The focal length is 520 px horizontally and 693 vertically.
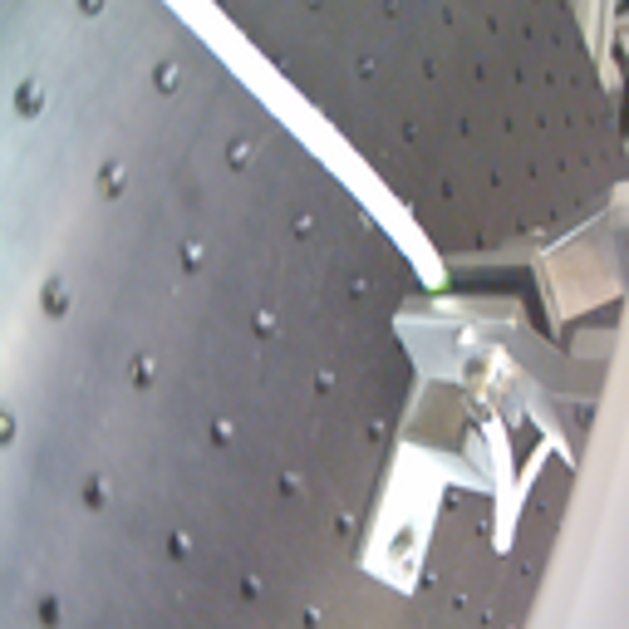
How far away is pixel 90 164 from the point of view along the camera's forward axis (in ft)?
0.355

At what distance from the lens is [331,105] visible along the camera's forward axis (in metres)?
0.151

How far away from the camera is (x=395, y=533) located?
0.163 meters

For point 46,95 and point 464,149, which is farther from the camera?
point 464,149

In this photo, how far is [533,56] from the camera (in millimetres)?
230

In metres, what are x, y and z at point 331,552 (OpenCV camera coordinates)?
(0.007, 0.054, 0.150)

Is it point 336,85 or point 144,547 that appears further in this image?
point 336,85

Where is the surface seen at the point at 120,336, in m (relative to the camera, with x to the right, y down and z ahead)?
(-0.043, 0.004, 0.112)

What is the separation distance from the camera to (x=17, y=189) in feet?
0.321

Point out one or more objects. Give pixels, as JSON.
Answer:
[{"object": "cable", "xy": [312, 135]}]

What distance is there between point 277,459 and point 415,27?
0.124m

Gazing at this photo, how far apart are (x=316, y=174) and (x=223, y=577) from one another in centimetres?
8.8

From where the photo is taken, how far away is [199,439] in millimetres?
124

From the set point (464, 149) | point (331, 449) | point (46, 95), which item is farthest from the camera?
point (464, 149)

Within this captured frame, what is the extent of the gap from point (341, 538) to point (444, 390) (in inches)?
1.94

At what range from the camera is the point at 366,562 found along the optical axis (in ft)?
0.508

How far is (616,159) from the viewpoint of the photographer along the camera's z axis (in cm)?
29.8

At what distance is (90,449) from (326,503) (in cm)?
7.1
